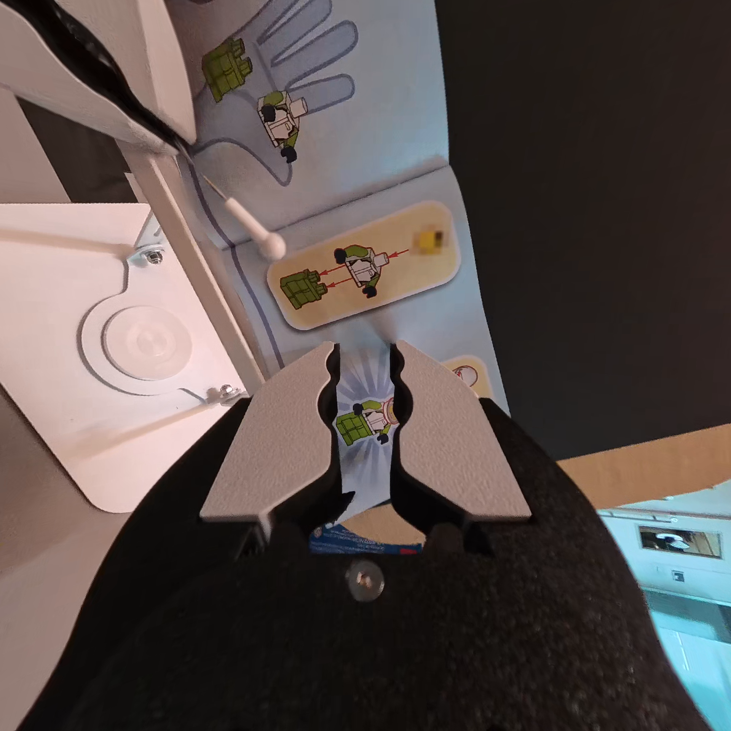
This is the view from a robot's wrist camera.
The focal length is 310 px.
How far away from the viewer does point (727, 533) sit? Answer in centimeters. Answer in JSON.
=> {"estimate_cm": 379.4}
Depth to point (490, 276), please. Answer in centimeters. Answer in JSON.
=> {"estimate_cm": 12.8}
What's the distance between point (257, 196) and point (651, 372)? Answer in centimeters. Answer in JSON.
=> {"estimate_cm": 18.1}
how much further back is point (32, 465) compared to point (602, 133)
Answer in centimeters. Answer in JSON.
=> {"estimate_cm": 8.5}
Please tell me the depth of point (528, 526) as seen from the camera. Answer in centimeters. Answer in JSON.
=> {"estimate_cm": 6.1}
